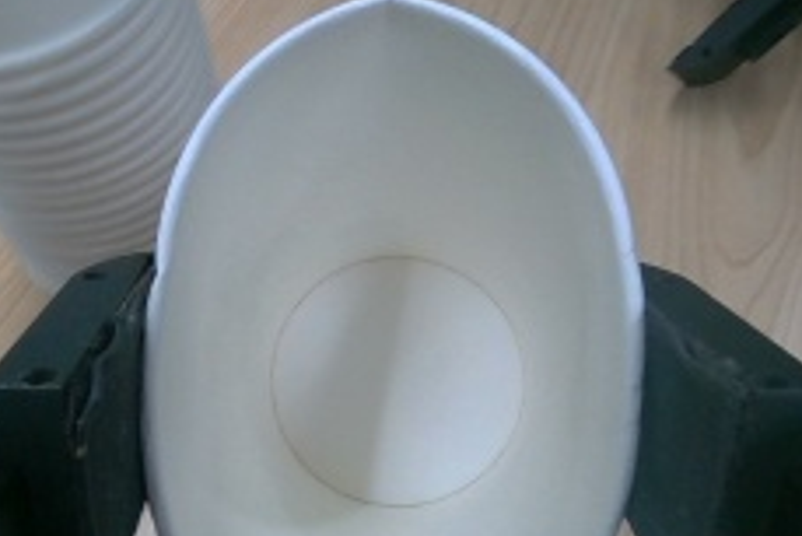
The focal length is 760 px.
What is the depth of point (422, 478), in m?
0.117
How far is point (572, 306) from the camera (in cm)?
10.0
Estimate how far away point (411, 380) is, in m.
0.120
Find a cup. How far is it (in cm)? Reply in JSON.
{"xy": [390, 411], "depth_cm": 12.0}
